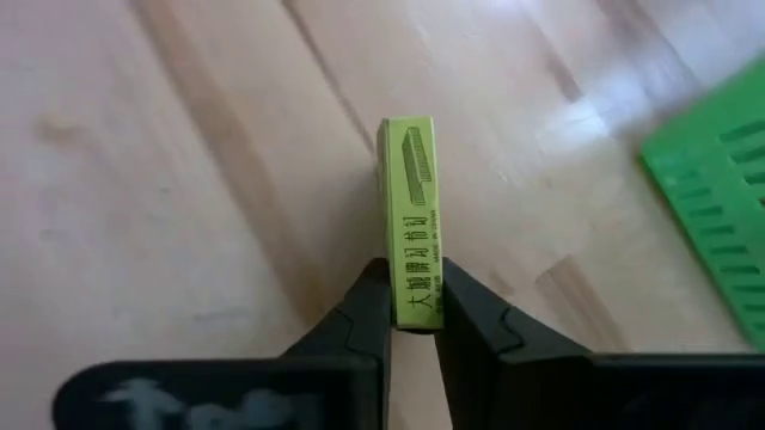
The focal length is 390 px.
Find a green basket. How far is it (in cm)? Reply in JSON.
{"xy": [705, 153], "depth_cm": 12.1}
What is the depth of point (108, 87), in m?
0.112
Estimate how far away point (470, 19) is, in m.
0.145
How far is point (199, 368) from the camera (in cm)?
3.4
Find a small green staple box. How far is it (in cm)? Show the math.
Position in the image: (404, 135)
Opposite edges: (403, 117), (420, 328)
Size in pixels = √((420 - 403)² + (328 - 117)²) = 212 px
Actual size ≈ 4.9 cm
Depth = focal length × actual size / size in pixels = 390 × 4.9 / 212 = 9.0 cm
